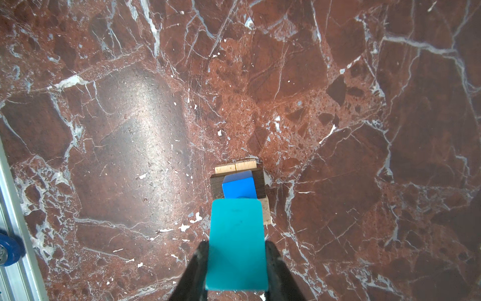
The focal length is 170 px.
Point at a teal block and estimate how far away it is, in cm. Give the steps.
Position in the image: (236, 261)
Edge pixels: (209, 244), (264, 244)
Size in pixels = 264 - 209 = 55 px
True size ≈ 2.9 cm
Depth = focal length · true size / size in pixels = 170 · 2.9 / 55 = 9.0 cm
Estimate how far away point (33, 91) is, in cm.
21.6
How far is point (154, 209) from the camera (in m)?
0.226
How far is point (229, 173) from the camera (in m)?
0.194
